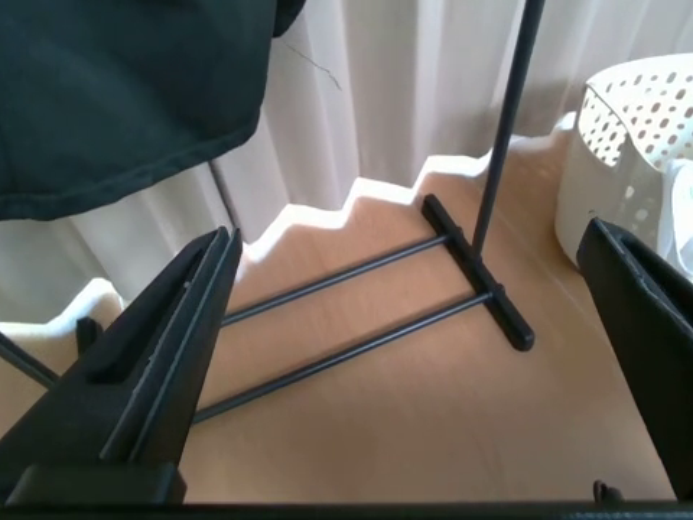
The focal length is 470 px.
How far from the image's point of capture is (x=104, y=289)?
996mm

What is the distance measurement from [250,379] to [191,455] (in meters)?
0.157

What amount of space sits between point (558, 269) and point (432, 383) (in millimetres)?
378

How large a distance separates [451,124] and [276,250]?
0.488 meters

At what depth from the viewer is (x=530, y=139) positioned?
3.962ft

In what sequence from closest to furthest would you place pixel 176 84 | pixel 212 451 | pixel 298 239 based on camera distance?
pixel 176 84 → pixel 212 451 → pixel 298 239

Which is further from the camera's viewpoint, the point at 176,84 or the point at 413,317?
the point at 413,317

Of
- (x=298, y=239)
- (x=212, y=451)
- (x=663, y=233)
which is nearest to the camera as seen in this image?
(x=663, y=233)

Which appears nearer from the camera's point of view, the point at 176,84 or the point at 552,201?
the point at 176,84

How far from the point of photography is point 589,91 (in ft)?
2.700

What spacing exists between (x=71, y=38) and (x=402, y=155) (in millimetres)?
818

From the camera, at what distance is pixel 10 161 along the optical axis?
0.946ft

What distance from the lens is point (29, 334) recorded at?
982 mm

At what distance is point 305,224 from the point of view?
3.623 ft

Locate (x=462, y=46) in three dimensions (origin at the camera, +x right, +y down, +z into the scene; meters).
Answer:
(0.229, -0.422, 0.924)

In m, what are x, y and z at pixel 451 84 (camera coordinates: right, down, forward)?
(0.221, -0.371, 0.990)

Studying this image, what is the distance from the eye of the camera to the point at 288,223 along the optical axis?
3.591 feet

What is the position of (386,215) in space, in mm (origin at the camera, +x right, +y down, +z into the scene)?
(93, -104, 1108)

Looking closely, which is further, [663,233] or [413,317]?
[413,317]

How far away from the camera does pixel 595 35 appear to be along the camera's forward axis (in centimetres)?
101.5

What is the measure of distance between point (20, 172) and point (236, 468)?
2.074 ft

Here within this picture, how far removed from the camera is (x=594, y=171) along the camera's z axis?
77.4 centimetres

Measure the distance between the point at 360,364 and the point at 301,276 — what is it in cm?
24.1
